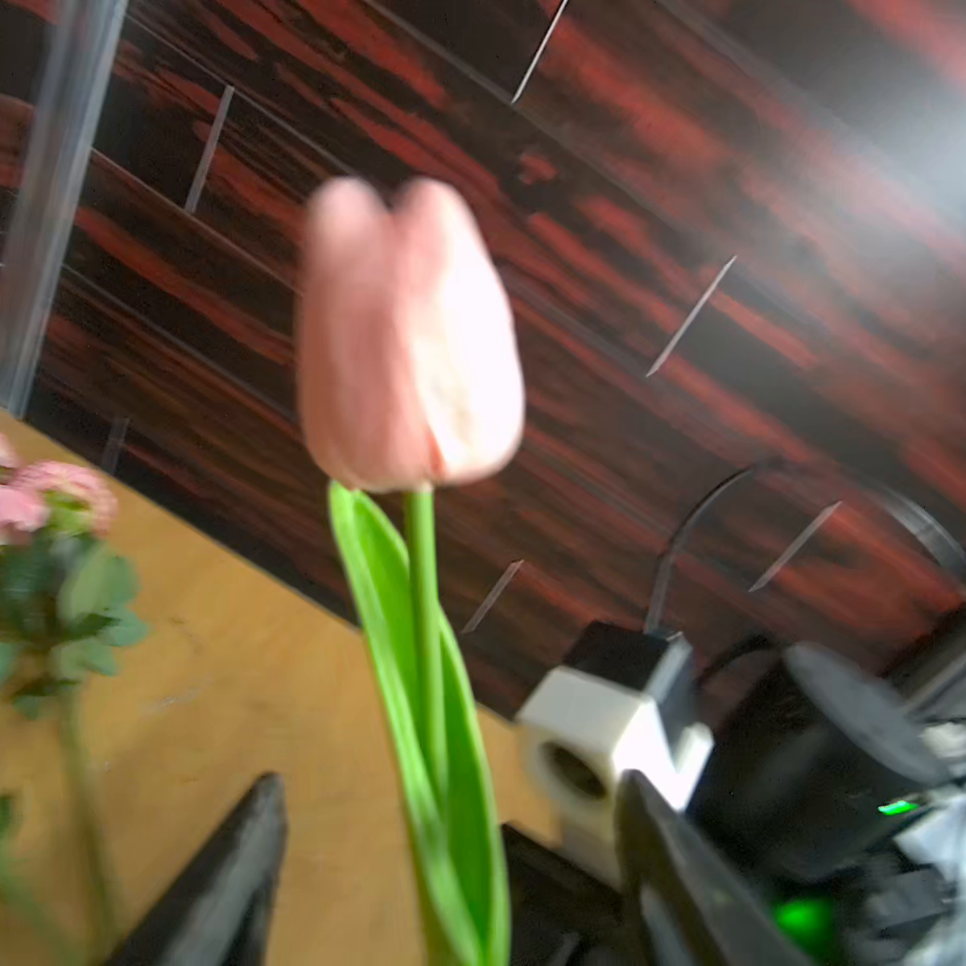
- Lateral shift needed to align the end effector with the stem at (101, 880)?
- 192 mm to the left
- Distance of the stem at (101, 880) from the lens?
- 307 mm
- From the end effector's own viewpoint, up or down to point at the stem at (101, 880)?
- Down
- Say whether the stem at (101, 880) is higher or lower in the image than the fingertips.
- Lower
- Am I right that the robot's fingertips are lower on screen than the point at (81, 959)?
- No
